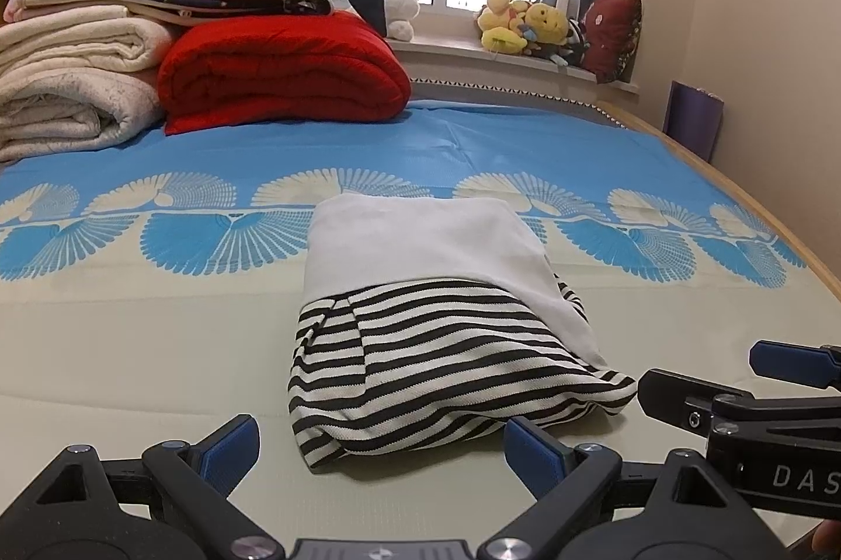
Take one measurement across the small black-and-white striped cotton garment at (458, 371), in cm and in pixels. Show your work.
True size ≈ 12.9 cm
Edge pixels: (442, 279), (470, 438)
Size in pixels = √((470 - 442)² + (438 - 279)²) = 161 px
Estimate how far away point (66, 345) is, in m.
0.37
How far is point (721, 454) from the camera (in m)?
0.08
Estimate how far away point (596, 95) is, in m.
1.36
